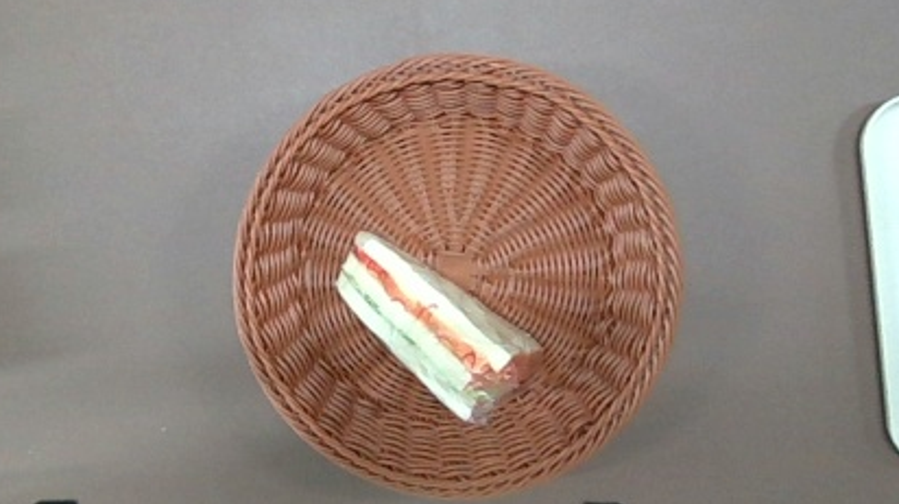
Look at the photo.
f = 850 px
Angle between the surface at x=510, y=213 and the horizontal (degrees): 1
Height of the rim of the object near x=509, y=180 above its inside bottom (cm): 4.6
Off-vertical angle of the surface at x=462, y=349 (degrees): 48
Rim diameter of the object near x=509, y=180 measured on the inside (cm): 27.5
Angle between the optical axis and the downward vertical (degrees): 6
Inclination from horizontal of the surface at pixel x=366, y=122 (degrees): 56
